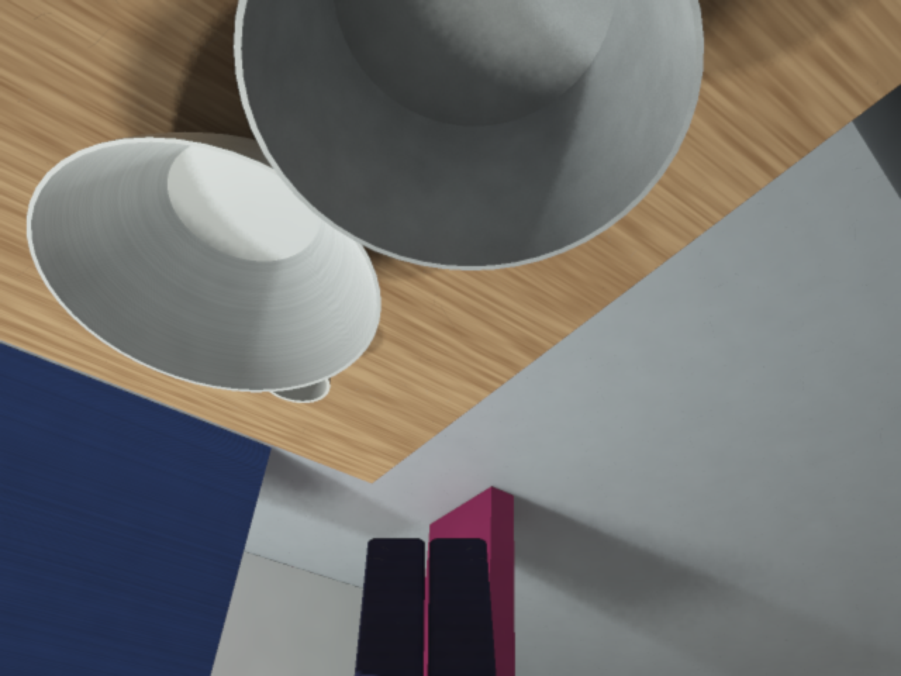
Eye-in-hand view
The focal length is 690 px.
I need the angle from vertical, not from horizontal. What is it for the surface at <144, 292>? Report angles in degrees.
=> 32
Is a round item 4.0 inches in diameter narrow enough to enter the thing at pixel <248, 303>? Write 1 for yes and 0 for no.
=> 1
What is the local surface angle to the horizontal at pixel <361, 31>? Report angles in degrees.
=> 0
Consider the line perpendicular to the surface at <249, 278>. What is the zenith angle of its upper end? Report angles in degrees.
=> 56
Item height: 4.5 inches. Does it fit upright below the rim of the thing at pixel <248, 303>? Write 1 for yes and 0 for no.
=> 0
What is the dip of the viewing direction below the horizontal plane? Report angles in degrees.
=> 42
